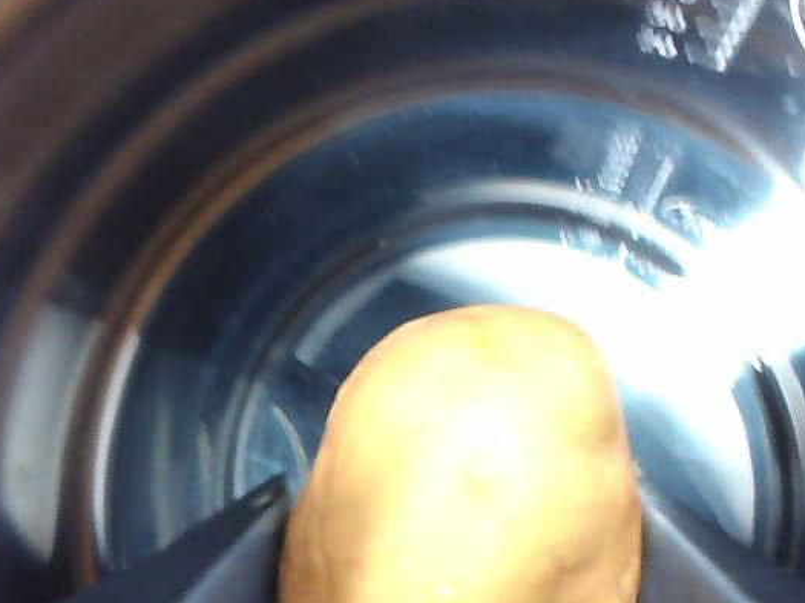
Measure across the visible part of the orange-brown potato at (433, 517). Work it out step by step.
Physical span ≈ 5.6 cm
Endpoints: (289, 517), (641, 517)
Span in pixels = 641 − 289 = 352 px
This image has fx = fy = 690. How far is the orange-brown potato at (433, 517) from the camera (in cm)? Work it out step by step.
Distance = focal length × physical span / span in pixels = 690 × 5.6 / 352 = 11.0 cm
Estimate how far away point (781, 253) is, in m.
0.152
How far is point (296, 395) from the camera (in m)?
0.166
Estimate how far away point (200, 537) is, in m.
0.102
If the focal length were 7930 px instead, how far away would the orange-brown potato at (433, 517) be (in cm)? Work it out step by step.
Distance = focal length × physical span / span in pixels = 7930 × 5.6 / 352 = 126.2 cm
